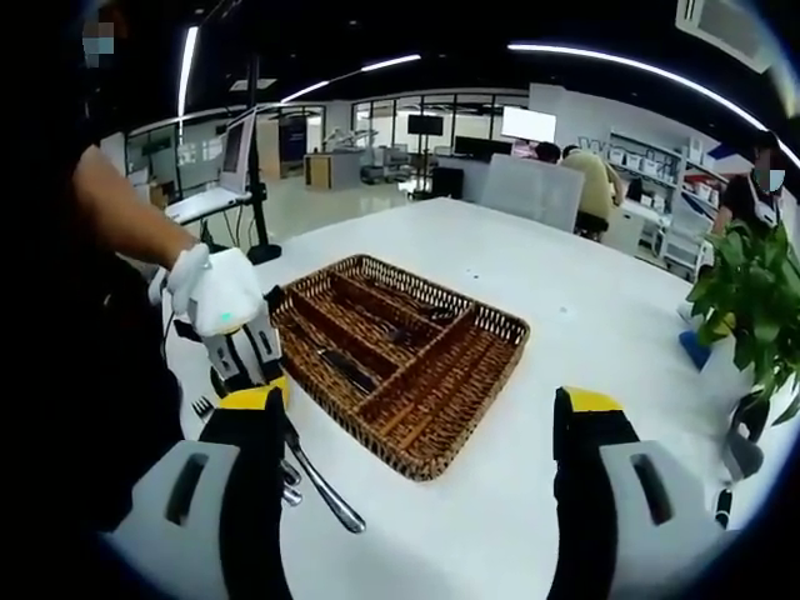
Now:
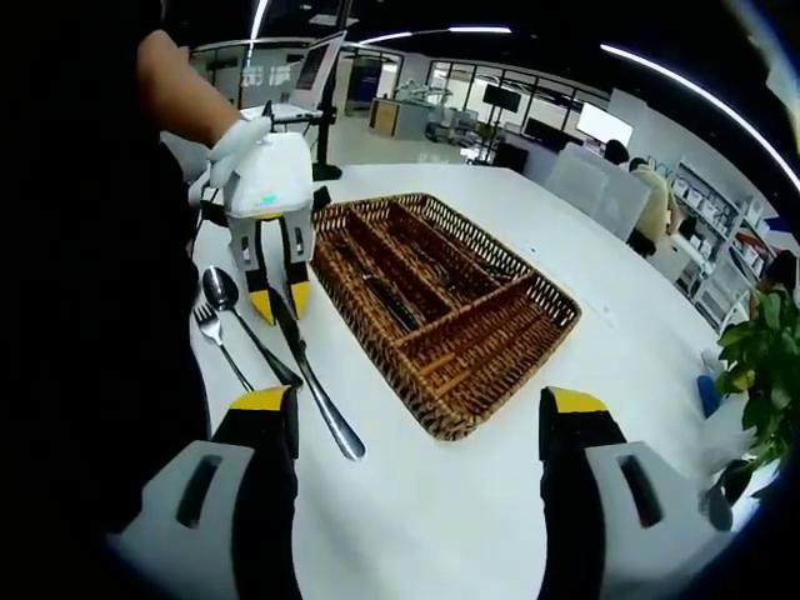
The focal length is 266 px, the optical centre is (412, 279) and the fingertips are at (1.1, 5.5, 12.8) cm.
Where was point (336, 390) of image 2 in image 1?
[329, 470]
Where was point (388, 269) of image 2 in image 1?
[338, 339]
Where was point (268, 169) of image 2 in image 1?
[217, 289]
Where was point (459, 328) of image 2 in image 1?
[414, 378]
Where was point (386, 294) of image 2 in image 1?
[342, 363]
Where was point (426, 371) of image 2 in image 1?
[390, 427]
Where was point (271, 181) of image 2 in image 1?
[223, 300]
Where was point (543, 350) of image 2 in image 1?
[499, 375]
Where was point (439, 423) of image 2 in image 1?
[410, 469]
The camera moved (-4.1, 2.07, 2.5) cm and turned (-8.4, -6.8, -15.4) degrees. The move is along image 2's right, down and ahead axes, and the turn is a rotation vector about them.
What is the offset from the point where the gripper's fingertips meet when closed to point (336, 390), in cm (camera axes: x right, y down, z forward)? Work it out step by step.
In image 1: (329, 470)
Lens distortion: too large to triangulate
Depth by eye ≈ 22.5 cm
Right of the camera ≈ -7.2 cm
Down from the camera ≈ 10.3 cm
Offset = (right, down, depth) - fingertips = (-7.2, 10.3, 22.5) - (1.1, 5.5, 12.8) = (-8.3, 4.8, 9.7) cm
Between the fingers? no
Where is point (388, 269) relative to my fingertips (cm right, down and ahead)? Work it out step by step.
In image 1: (338, 339)
Lens distortion: too large to triangulate
Depth by eye ≈ 34.9 cm
Right of the camera ≈ -3.3 cm
Down from the camera ≈ -1.4 cm
Offset = (right, down, depth) - fingertips = (-3.3, -1.4, 34.9) - (1.1, 5.5, 12.8) = (-4.4, -6.9, 22.1) cm
Between the fingers? no
